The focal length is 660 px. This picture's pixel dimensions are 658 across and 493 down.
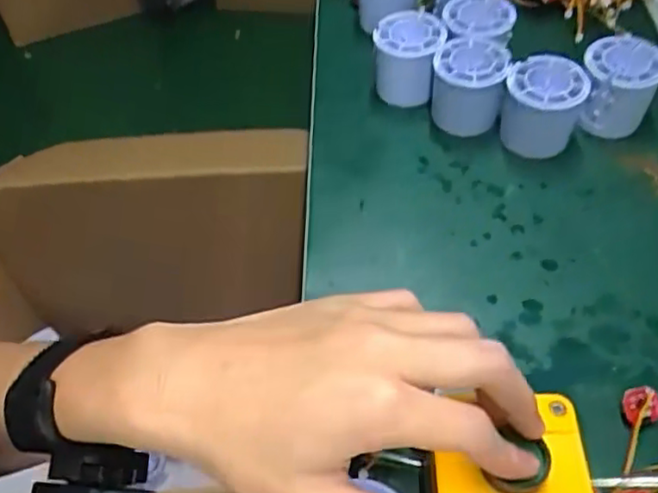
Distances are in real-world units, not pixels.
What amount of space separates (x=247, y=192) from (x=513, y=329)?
0.586 metres

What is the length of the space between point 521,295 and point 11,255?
0.957 metres

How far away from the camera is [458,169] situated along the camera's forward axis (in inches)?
19.27

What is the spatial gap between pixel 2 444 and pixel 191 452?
0.412ft

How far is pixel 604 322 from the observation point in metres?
0.409

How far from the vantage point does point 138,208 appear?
3.255 ft

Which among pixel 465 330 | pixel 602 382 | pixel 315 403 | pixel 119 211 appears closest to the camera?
pixel 315 403

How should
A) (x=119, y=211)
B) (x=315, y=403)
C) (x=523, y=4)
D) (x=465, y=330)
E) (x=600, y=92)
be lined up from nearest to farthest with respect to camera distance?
1. (x=315, y=403)
2. (x=465, y=330)
3. (x=600, y=92)
4. (x=523, y=4)
5. (x=119, y=211)

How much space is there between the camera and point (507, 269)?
1.437 ft

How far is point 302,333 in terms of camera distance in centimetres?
26.9

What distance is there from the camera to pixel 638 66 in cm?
48.1

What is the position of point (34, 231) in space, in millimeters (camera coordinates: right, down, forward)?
(-486, -25, 1066)

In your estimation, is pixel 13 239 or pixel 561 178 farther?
pixel 13 239

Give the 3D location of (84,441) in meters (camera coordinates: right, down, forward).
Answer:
(-0.110, 0.087, 0.291)

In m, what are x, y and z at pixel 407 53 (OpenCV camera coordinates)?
(0.060, -0.148, 0.507)

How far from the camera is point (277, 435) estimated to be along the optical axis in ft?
0.810

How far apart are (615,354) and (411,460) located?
0.471 feet

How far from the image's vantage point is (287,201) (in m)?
0.931

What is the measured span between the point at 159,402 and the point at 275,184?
2.199 ft

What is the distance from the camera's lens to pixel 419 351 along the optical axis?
10.23 inches

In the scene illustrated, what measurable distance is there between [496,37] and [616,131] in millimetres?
117

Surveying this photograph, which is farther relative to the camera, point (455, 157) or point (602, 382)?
point (455, 157)

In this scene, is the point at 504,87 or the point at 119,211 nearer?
the point at 504,87
